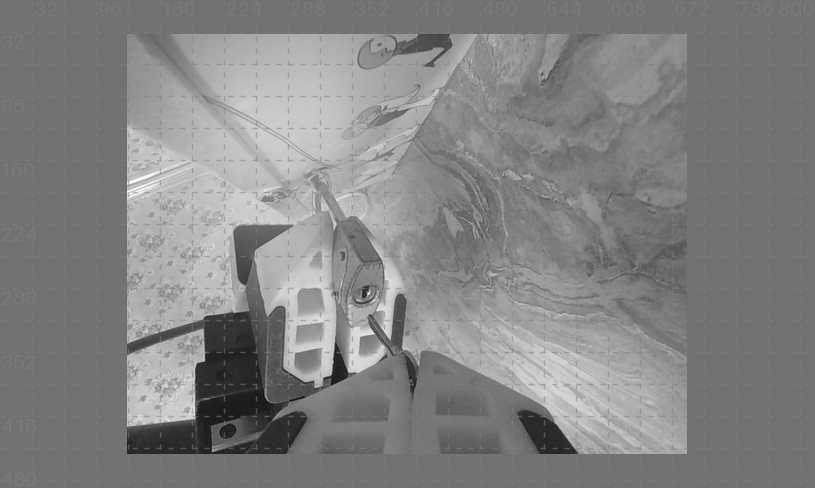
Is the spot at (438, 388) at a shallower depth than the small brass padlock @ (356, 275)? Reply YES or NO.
YES.
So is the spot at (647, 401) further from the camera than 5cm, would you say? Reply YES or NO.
YES.
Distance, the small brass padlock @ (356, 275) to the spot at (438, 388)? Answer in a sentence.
I'd say 5cm.
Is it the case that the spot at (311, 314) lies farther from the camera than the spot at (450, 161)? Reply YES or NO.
NO.
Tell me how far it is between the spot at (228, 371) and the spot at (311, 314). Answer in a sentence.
The distance is about 6cm.
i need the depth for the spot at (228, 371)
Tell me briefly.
Around 15cm.
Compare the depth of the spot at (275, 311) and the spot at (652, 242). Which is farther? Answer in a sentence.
It would be the spot at (275, 311).
